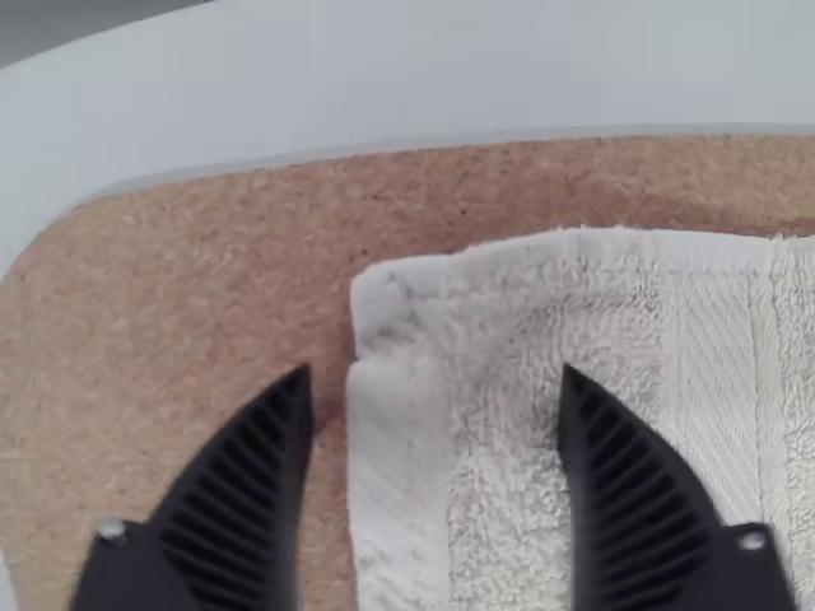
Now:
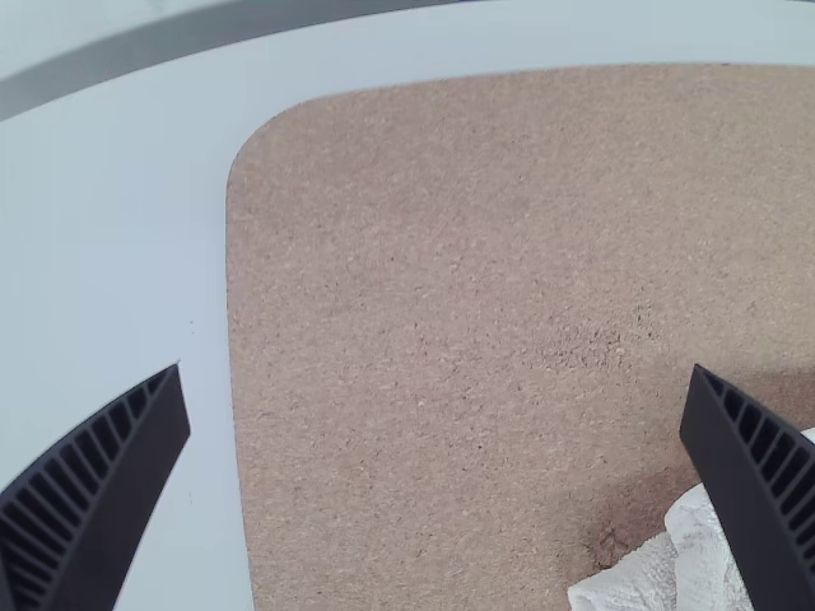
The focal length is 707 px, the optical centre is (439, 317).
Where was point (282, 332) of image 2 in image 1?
out of view
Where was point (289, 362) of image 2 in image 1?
out of view
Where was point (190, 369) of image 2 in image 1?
out of view
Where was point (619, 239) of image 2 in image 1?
hidden
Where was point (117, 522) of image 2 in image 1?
on the gripper
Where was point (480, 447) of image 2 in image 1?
out of view
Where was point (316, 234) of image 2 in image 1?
[117, 505]
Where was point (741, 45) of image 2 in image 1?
out of view
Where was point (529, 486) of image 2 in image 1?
out of view
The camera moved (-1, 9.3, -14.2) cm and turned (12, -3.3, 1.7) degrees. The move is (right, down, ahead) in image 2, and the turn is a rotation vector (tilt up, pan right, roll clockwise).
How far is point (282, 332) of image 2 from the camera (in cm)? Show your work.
In image 1: out of view, so can't triangulate
Estimated depth ≈ 24.3 cm
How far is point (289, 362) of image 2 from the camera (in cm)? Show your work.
In image 1: out of view, so can't triangulate
Estimated depth ≈ 23.9 cm
